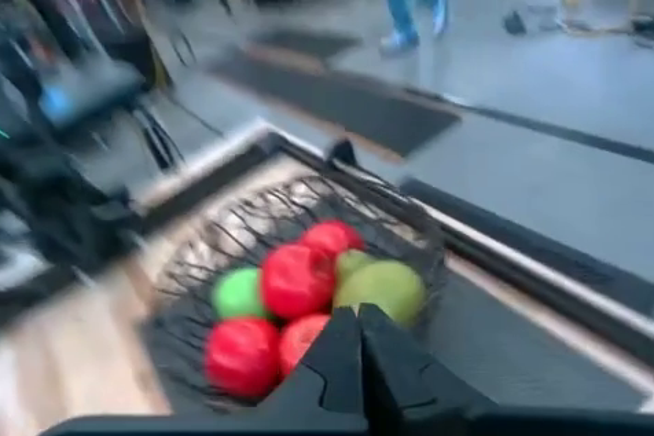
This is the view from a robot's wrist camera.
* **the basket near (271,213) or the red apple near (241,355) in front:** the red apple
* **est. distance the red apple near (241,355) to the basket near (271,213):** 33.1 centimetres
* **the red apple near (241,355) width across:** 7.2 centimetres
